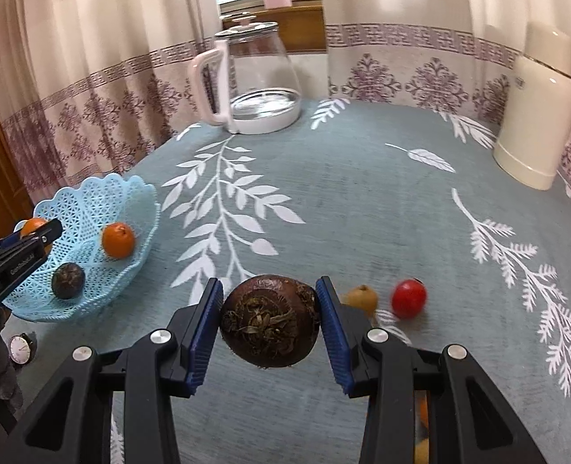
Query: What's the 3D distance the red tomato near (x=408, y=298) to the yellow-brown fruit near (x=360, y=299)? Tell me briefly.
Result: I get 3.7 cm.
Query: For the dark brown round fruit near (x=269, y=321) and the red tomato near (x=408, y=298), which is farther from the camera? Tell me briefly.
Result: Probably the red tomato.
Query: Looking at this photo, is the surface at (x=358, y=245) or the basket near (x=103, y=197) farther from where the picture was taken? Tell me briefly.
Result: The basket near (x=103, y=197).
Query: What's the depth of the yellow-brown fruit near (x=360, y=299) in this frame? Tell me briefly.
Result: It's about 19.0 cm away.
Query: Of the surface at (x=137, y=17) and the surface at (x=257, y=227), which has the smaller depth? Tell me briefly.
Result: That would be the surface at (x=257, y=227).
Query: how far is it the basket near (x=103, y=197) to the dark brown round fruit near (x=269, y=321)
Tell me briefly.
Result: Roughly 31.3 cm.
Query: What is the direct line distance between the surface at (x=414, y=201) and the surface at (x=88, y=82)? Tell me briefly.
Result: I'd say 109.3 cm.
